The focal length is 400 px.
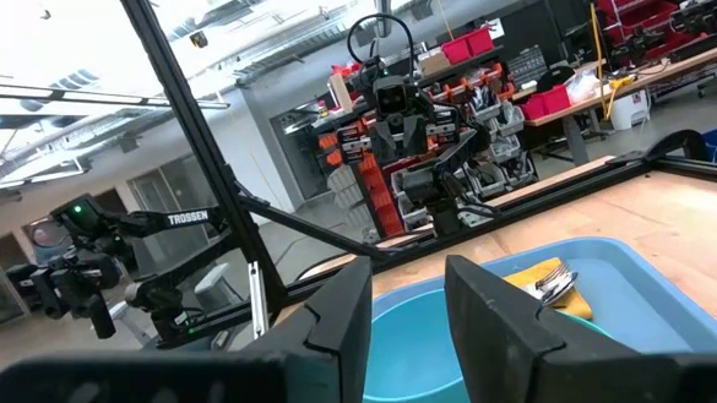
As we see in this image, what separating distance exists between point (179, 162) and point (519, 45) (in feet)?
13.661

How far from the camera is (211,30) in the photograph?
4188 millimetres

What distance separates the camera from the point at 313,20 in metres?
4.660

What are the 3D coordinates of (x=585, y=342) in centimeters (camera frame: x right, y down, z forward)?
(3.5, 2.2, 5.9)

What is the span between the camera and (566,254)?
493mm

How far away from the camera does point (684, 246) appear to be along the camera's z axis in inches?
16.91

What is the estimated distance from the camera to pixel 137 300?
76.5 centimetres

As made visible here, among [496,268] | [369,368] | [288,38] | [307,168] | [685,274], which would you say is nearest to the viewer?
[369,368]

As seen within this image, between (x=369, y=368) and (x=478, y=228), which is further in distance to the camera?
(x=478, y=228)

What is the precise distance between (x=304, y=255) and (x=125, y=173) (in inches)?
109.68

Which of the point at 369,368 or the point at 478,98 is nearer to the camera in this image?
the point at 369,368

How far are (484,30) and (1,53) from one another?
3746 millimetres

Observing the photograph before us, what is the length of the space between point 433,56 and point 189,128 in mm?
1729

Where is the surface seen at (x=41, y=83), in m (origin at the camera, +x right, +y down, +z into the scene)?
(-2.968, -1.100, 3.747)

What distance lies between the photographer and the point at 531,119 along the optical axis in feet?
7.193

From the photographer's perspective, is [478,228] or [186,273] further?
[186,273]

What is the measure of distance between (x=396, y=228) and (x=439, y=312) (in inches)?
92.52

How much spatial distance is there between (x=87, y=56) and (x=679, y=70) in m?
4.580

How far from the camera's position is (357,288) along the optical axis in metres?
0.082

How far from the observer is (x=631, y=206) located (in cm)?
57.4

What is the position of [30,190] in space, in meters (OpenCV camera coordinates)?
(-4.008, -0.134, 4.886)

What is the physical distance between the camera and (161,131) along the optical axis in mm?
5061

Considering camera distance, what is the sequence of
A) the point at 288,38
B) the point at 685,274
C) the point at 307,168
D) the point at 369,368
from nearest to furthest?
the point at 369,368
the point at 685,274
the point at 288,38
the point at 307,168
